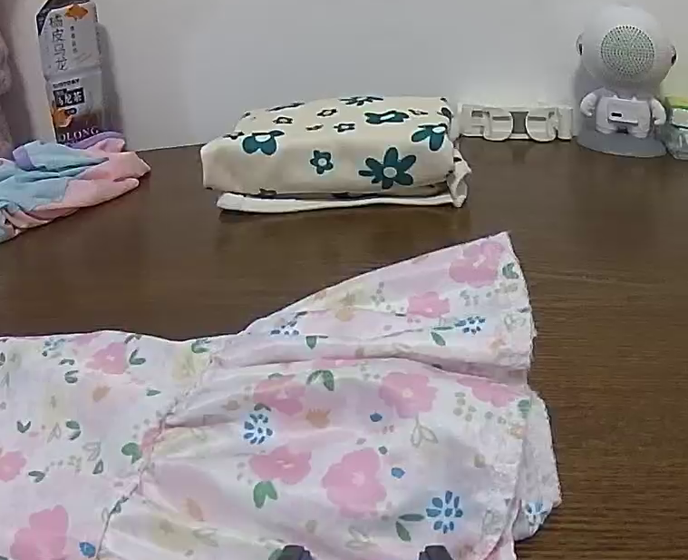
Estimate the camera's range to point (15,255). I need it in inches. around 17.4 inches
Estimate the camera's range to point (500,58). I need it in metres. around 0.620 metres
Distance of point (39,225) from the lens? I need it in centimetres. around 49.4 centimetres
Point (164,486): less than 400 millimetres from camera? yep
